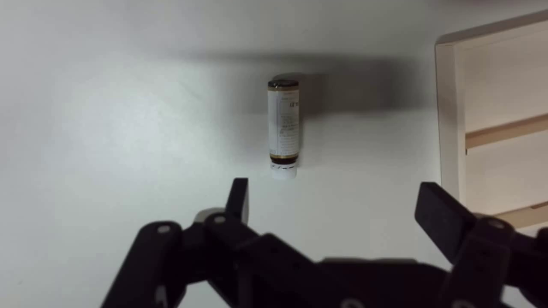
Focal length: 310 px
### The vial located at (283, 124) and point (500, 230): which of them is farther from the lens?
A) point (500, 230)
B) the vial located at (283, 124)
B

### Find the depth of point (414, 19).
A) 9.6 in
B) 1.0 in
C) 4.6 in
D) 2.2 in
A

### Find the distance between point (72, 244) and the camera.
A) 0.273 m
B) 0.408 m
A

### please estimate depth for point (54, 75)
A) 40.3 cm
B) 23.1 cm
B

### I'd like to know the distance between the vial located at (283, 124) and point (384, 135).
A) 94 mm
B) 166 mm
A

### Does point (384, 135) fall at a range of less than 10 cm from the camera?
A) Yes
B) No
B

